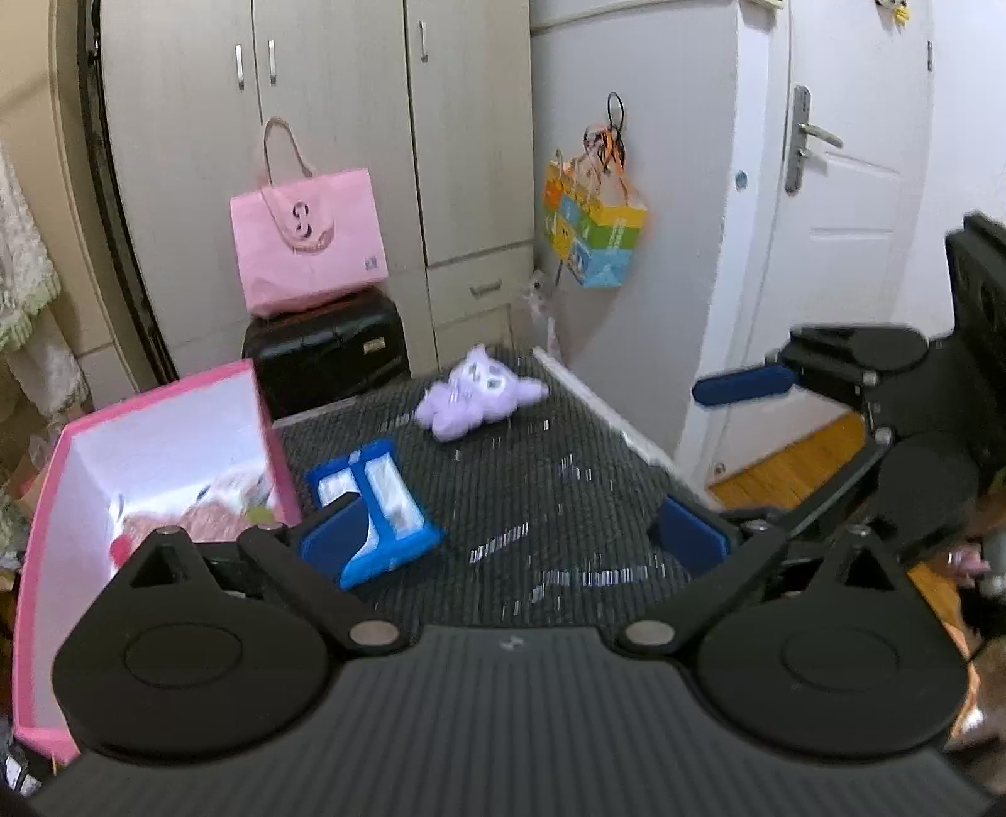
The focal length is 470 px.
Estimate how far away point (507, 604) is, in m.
0.297
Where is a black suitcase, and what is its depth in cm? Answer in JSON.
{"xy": [340, 350], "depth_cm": 92.7}
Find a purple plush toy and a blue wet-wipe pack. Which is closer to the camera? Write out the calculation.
Purple plush toy: pixel (480, 393), depth ~ 43.4 cm
Blue wet-wipe pack: pixel (400, 534), depth ~ 32.2 cm
Compare the depths: 32.2 < 43.4
Closer: blue wet-wipe pack
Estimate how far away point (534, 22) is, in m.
1.005
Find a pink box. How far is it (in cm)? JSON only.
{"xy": [169, 440], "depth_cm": 33.6}
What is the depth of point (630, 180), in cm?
91.3
